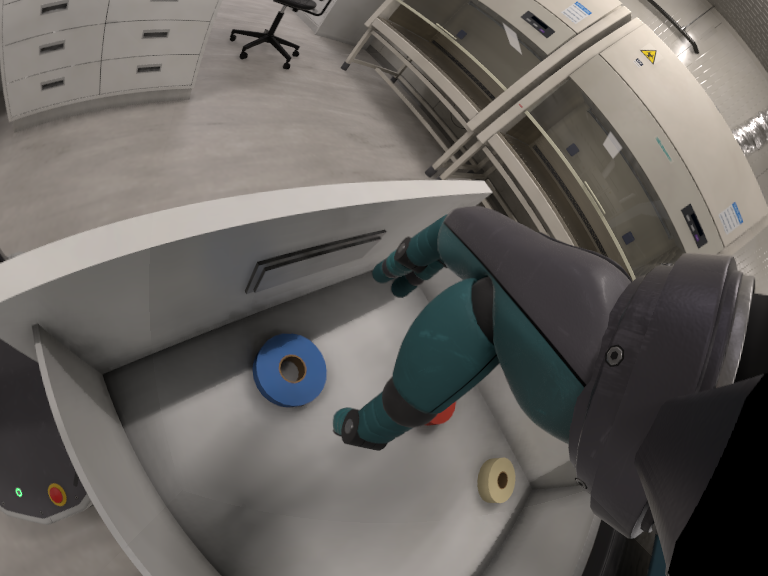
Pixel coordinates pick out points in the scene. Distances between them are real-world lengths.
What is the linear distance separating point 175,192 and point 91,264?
1119 mm

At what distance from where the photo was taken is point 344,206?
17.5 centimetres

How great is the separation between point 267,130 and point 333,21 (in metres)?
2.266

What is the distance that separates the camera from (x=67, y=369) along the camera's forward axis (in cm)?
9.2

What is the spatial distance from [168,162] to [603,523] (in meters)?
1.507

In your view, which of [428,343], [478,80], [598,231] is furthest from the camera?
[478,80]

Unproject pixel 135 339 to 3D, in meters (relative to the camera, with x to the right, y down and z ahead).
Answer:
(-0.174, 0.036, 0.157)

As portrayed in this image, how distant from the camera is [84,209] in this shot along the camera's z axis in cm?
64.4

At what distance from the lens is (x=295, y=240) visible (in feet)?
0.593

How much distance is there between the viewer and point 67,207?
598 mm

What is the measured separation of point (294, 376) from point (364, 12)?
3746 millimetres

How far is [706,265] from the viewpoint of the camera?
0.031 m

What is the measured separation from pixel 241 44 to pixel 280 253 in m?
2.514

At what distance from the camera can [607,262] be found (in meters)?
0.061

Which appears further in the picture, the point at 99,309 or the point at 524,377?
the point at 99,309

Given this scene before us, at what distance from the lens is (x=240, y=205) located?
0.133 meters

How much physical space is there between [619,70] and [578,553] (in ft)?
6.646

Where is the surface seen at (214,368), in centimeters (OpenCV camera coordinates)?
(-15.0, 7.1, 22.9)

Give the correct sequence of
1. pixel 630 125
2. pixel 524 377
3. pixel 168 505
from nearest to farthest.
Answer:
1. pixel 524 377
2. pixel 168 505
3. pixel 630 125

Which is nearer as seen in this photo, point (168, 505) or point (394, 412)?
point (394, 412)

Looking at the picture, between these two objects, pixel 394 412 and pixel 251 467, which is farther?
pixel 251 467

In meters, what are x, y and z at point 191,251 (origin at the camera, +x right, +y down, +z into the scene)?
(-0.091, -0.017, 0.121)

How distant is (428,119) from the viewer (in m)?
2.687
